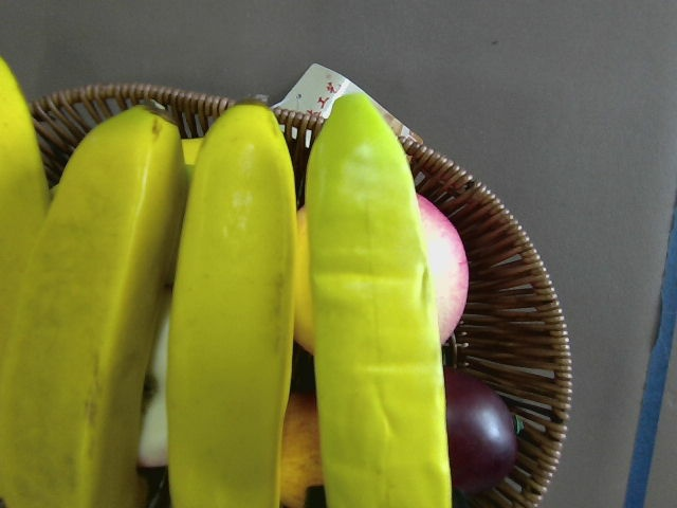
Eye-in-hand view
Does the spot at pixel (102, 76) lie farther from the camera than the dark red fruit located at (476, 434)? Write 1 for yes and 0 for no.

1

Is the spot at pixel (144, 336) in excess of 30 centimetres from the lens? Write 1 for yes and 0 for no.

0

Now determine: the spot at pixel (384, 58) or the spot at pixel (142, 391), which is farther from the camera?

The spot at pixel (384, 58).

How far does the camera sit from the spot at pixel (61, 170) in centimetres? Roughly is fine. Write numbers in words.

Twenty-five centimetres.

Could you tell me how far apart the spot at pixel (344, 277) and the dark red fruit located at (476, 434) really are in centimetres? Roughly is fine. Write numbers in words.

Eleven centimetres.

